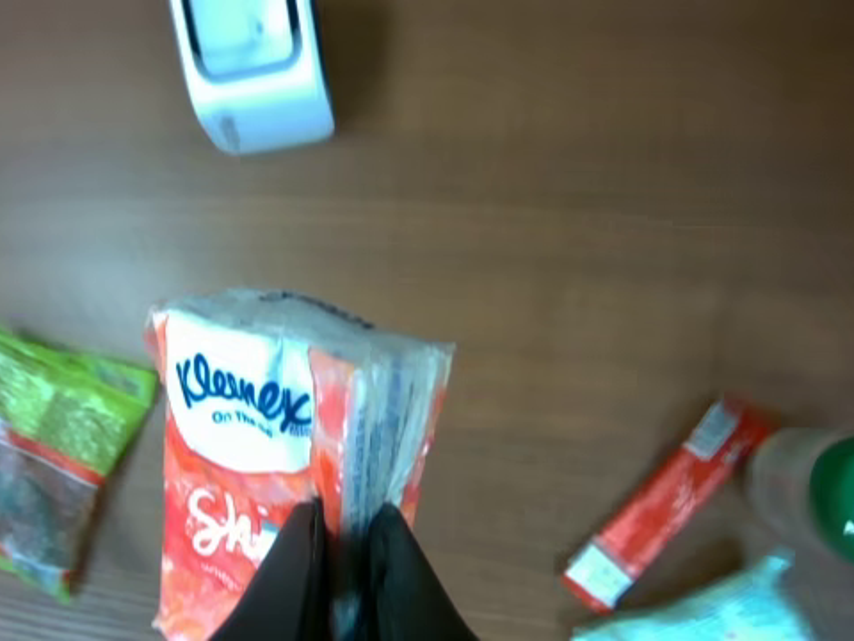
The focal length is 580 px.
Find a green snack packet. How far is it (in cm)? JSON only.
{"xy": [56, 403], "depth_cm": 41.7}
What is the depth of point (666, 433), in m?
0.360
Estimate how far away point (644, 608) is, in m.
0.350
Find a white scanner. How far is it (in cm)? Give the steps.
Pixel: (249, 41)
Edges: (186, 81), (319, 57)
Span in pixels = sqrt((319 - 186)**2 + (81 - 57)**2) = 135 px
Real span ~ 8.9 cm
Depth = focal length * real span / span in pixels = 580 * 8.9 / 135 = 38.2 cm
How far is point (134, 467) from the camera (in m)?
0.420
